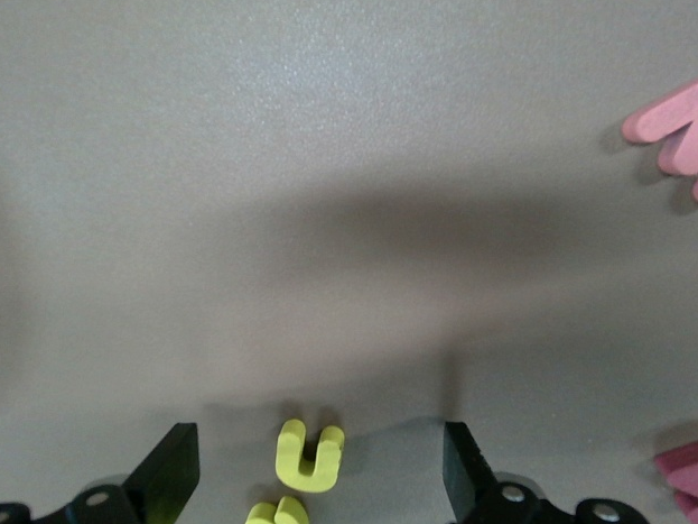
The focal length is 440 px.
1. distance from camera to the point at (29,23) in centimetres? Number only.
13.3
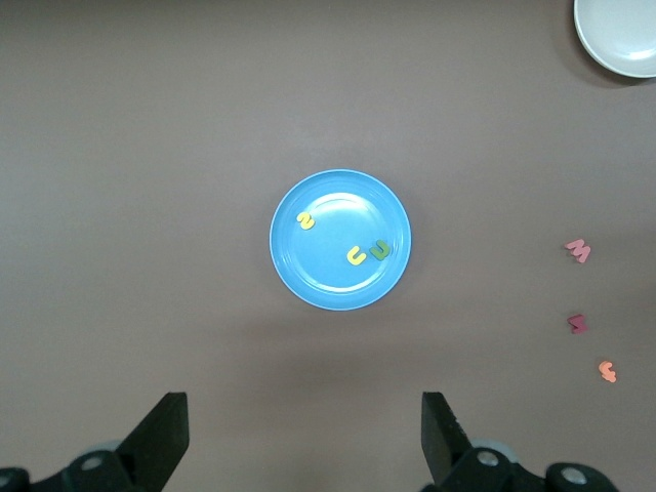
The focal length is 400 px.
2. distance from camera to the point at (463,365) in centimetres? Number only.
59.1
